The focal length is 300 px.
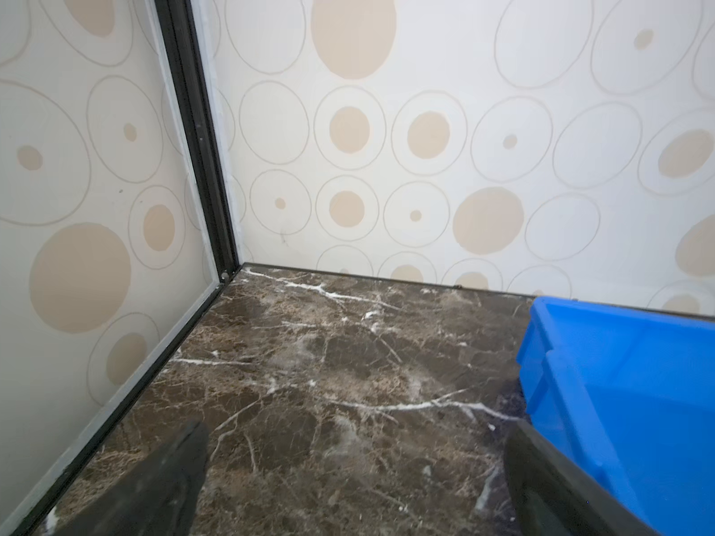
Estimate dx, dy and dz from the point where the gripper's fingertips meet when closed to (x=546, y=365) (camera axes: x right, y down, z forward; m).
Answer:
(0.155, 0.023, 0.152)

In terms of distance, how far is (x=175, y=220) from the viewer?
1.399 ft

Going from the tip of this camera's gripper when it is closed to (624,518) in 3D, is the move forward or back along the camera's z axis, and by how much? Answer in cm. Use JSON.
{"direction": "back", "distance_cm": 3.4}

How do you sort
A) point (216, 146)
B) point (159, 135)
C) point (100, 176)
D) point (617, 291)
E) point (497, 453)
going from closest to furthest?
point (497, 453) → point (100, 176) → point (159, 135) → point (216, 146) → point (617, 291)

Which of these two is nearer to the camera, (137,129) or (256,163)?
(137,129)

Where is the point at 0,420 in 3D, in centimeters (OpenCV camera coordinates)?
(-29.2, 11.6, 24.2)

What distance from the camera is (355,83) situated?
0.40 m

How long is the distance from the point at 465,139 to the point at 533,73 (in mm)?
101

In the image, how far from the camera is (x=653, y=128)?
1.276 feet

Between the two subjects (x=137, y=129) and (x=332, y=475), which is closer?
(x=332, y=475)

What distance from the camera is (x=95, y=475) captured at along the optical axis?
9.72 inches

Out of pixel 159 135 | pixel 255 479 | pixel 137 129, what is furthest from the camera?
pixel 159 135

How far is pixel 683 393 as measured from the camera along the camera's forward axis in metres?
0.32

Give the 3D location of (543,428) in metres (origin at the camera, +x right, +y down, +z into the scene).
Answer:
(0.169, 0.137, 0.275)

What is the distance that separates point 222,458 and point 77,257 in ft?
0.76

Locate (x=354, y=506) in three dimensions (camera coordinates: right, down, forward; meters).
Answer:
(-0.003, 0.179, 0.241)

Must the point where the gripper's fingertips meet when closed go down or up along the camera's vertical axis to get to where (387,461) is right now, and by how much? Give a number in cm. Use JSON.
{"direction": "down", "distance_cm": 11.1}

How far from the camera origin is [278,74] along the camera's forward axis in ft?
1.33

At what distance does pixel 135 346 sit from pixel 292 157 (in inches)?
12.54

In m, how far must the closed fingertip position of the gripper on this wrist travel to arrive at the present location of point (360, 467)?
0.20

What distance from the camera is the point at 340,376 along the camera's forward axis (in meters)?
0.34

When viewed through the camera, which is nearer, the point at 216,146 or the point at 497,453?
the point at 497,453

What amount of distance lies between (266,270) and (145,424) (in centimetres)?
26.3

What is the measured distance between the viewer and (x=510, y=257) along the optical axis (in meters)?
0.50

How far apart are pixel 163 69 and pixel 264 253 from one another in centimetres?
27.9

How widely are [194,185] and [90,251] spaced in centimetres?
18.2

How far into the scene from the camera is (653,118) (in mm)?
383
